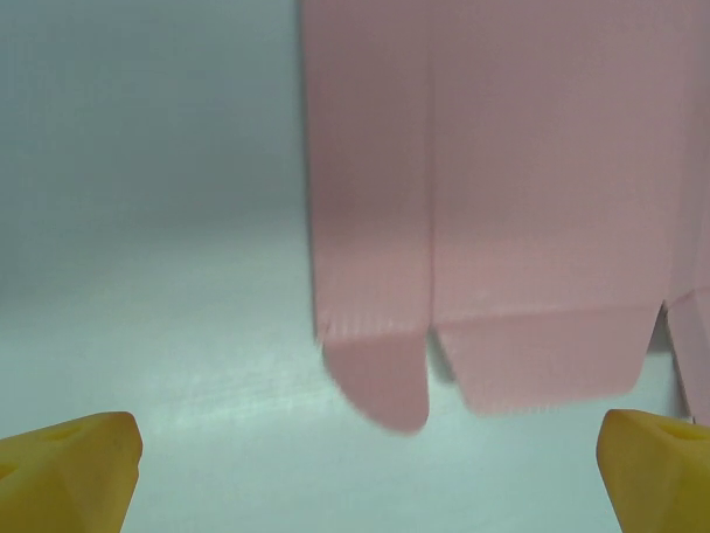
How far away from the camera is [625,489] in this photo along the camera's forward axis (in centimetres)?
8.5

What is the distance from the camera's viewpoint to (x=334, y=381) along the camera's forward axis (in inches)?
6.20

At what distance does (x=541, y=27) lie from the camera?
0.508 feet

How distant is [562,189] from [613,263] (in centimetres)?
4.3

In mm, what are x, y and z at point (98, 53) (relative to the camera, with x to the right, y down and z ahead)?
(-66, -54, 115)

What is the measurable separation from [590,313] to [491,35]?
11.6cm

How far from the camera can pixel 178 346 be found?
138 mm

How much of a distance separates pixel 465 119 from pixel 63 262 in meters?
0.13

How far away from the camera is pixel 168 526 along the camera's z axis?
0.15m

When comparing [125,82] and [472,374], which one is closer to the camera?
[125,82]

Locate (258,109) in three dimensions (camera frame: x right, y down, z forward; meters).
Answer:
(-0.028, -0.045, 0.131)

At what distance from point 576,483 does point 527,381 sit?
66 mm

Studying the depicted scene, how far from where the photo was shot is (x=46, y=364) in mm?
127

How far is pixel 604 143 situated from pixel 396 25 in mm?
93

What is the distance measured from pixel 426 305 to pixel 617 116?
10.3 cm

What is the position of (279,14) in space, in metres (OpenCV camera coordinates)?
(-0.021, -0.071, 0.127)

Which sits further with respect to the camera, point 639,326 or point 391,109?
point 639,326

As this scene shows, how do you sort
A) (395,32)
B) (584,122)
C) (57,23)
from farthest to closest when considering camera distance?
(584,122) → (395,32) → (57,23)

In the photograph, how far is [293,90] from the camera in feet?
0.44

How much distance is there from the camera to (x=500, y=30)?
0.15 metres

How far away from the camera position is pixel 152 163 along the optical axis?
0.12 metres

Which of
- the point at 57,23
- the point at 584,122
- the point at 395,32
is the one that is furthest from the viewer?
the point at 584,122
